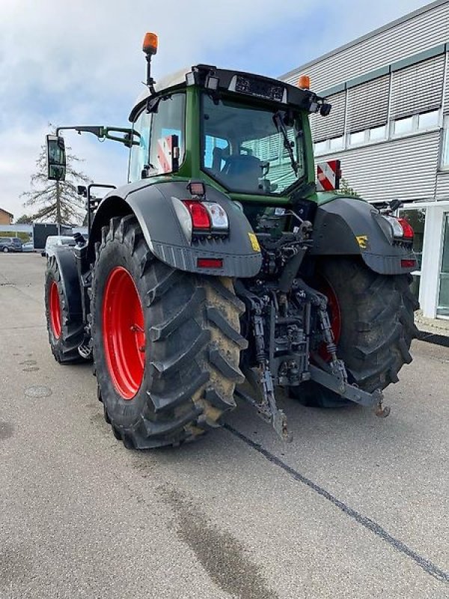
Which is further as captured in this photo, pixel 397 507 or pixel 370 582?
pixel 397 507

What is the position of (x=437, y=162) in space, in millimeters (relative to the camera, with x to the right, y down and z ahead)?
(4643, -2995, 10023)

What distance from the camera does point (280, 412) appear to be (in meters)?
2.78

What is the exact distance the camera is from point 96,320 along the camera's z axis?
3674 millimetres

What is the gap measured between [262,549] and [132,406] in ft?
4.03

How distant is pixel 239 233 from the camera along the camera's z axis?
2.71 meters

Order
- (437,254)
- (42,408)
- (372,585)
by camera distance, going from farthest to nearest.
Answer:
1. (437,254)
2. (42,408)
3. (372,585)

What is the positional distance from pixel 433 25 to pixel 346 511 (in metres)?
11.2

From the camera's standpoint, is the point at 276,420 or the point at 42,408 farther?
the point at 42,408

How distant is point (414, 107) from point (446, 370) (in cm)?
738

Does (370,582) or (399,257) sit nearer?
(370,582)

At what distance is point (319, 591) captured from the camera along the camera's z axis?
1.95 m

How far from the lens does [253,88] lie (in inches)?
128

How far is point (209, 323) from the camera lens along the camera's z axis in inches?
105

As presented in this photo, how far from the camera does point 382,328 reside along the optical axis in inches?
138

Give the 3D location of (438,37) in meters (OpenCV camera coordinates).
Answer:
(4.69, -5.72, 10.05)

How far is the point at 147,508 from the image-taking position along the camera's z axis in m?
2.51

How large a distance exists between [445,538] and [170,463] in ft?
5.32

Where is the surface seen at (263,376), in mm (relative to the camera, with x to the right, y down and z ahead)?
(254, 501, 2971)

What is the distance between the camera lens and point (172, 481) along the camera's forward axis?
280 centimetres

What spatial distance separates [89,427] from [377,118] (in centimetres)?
1080

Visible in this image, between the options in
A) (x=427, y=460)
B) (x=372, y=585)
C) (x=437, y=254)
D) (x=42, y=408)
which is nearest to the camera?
(x=372, y=585)

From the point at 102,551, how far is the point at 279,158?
291cm
